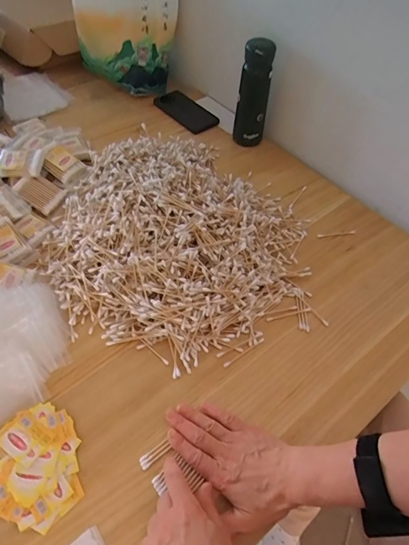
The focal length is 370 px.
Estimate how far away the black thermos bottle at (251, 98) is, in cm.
72.9
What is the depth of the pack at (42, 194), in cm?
64.0
